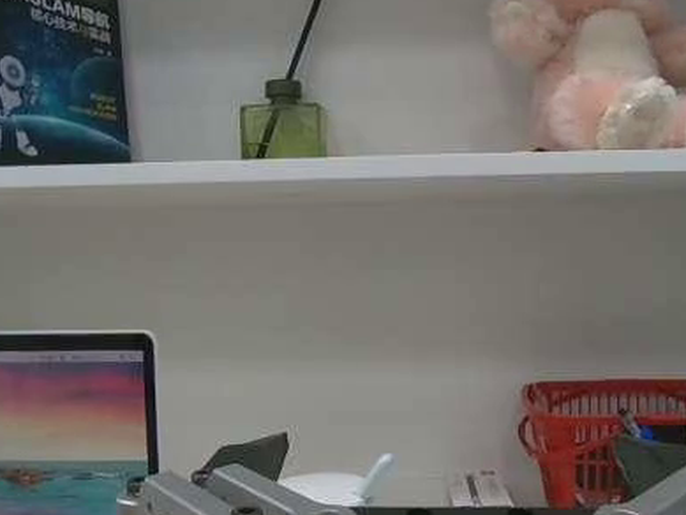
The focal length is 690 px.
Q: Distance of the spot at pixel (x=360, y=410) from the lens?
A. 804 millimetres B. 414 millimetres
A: A
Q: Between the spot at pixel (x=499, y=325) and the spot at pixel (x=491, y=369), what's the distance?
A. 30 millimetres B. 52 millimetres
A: B
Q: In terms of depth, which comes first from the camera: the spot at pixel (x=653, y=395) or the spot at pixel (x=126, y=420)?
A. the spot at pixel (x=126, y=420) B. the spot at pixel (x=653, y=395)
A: A
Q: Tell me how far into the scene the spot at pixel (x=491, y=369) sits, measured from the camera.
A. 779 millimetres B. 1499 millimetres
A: A
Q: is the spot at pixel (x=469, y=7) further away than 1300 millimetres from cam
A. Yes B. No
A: B
